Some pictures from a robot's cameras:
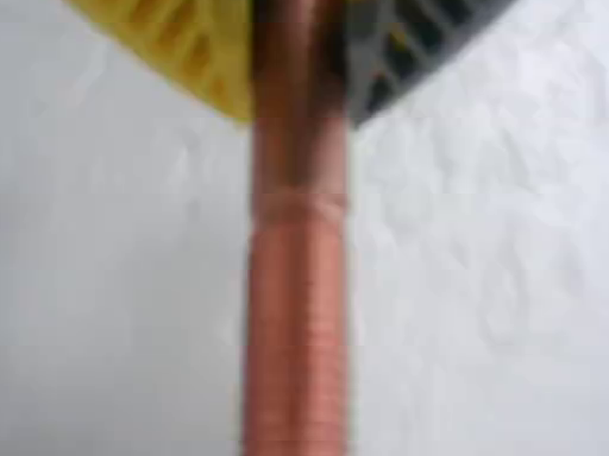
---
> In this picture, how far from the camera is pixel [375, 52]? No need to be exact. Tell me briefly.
Around 9cm.
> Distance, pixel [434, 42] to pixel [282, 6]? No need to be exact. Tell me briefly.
Just about 2cm.
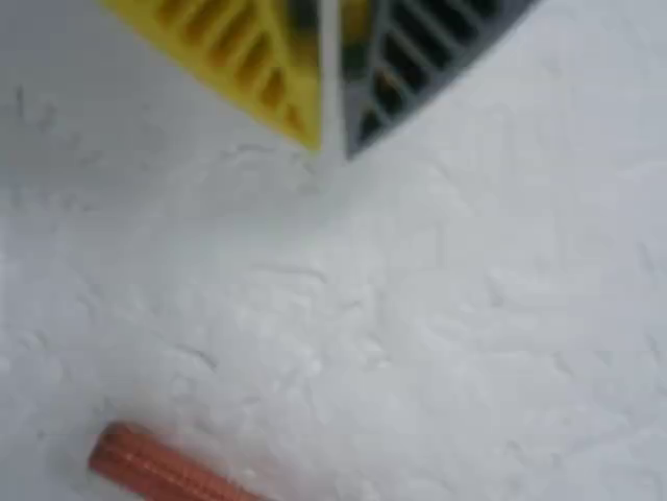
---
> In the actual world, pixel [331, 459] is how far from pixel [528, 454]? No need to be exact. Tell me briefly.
The distance is about 6cm.
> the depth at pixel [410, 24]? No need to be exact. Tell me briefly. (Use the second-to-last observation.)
Estimated at 8cm.
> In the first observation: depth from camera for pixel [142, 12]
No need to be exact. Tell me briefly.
8cm or so.
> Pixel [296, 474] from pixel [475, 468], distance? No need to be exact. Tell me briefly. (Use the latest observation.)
Roughly 5cm in a straight line.
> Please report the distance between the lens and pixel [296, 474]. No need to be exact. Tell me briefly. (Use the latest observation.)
That's 14cm.
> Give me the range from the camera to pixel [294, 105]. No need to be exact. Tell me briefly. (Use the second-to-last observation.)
Its depth is about 8cm.
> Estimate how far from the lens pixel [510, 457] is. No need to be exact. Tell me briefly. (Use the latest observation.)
14cm, roughly.
